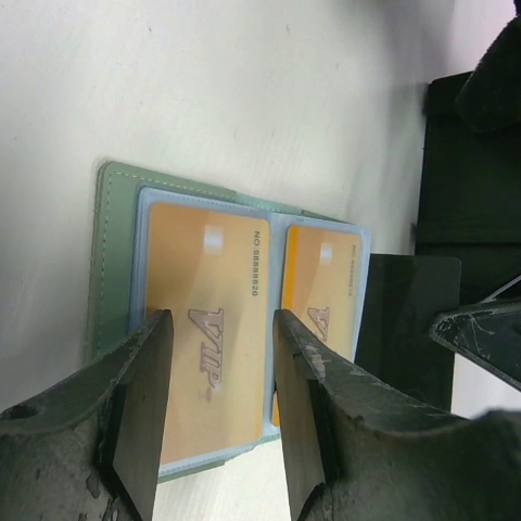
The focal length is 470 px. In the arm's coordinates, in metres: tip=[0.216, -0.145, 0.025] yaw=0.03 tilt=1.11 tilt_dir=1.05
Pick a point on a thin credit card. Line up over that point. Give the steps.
Thin credit card: pixel (207, 244)
Spot straight below the gripper: (189, 316)
Error right in the image ≈ 0.010 m
Error up in the image ≈ 0.025 m
Image right, in the arm's axes = (cos(yaw), sin(yaw)) = (cos(0.03), sin(0.03)) = (1.000, 0.030)
Image up, in the arm's axes = (-sin(yaw), cos(yaw)) = (-0.030, 1.000)
Move = error right × image right + error up × image up = 0.010 × (1.000, 0.030) + 0.025 × (-0.030, 1.000) = (0.009, 0.025) m
Goal = tip + move = (0.216, -0.145) + (0.009, 0.025) = (0.225, -0.120) m
Distance to move = √(0.009² + 0.025²) = 0.027 m
Already lined up (within 0.02 m)? 0.027 ≥ 0.02, so no
